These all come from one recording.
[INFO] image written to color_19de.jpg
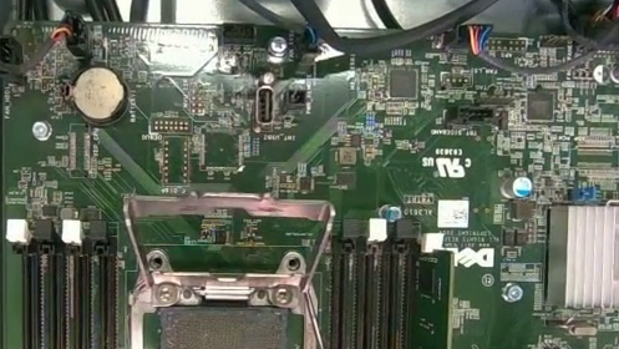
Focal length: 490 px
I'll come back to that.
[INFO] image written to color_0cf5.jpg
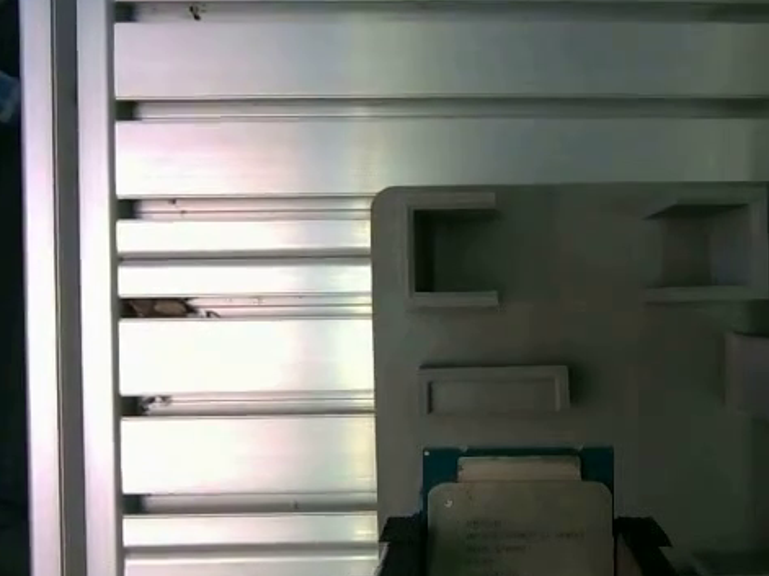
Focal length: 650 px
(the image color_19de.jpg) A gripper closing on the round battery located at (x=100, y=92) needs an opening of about two centimetres.
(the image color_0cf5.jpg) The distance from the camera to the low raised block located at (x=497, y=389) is twenty-four centimetres.
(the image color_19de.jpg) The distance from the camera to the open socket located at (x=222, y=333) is twenty centimetres.
